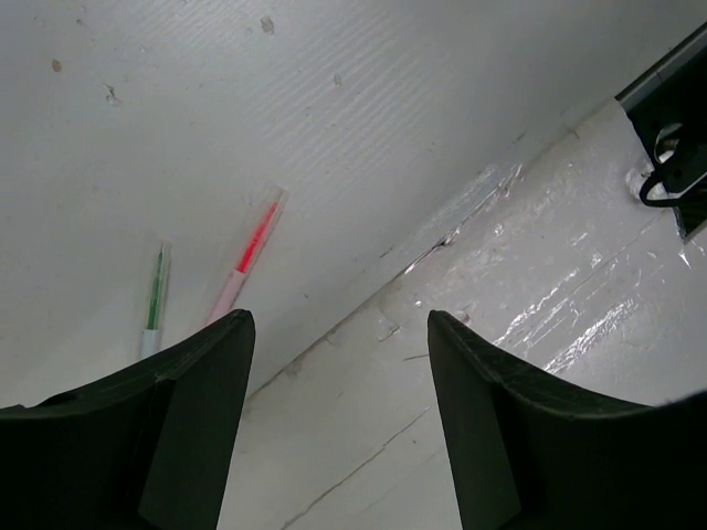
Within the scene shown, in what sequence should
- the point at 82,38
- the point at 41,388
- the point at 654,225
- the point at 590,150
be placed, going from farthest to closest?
the point at 654,225 > the point at 590,150 > the point at 41,388 > the point at 82,38

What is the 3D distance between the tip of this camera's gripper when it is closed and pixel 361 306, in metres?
0.133

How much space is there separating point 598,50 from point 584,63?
0.038 feet

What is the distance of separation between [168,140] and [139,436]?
0.201m

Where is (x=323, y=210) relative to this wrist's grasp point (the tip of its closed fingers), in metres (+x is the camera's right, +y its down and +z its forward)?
(-0.014, -0.053, 0.111)

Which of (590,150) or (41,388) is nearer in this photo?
(41,388)

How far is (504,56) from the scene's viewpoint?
0.259m

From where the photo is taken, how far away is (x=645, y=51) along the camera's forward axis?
0.276 m

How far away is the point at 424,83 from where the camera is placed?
25.4 cm

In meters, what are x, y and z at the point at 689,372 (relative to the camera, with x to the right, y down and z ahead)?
(0.275, 0.084, 0.353)

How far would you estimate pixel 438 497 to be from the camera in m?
0.336

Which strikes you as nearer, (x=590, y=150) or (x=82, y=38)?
(x=82, y=38)

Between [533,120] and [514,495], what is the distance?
25.6 cm

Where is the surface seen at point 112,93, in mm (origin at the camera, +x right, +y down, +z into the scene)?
(-128, -93, 223)

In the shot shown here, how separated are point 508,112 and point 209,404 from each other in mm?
247

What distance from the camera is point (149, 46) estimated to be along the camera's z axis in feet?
0.726

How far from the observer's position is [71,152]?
22.6 centimetres

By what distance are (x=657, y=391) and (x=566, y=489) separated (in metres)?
0.372

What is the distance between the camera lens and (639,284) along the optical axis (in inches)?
12.62

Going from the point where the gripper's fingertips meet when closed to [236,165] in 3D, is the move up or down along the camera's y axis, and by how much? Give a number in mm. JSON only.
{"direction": "up", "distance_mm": 76}

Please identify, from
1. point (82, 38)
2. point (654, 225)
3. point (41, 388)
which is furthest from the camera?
point (654, 225)

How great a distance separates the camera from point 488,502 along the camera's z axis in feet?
0.279

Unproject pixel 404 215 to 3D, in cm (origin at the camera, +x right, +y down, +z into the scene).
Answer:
(3.0, -3.5, 27.2)

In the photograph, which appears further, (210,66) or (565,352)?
(565,352)

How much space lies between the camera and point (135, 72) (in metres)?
0.223

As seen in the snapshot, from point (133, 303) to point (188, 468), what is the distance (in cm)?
18.7

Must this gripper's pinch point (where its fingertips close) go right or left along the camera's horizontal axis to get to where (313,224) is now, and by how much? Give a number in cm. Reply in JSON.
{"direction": "left", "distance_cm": 2.0}
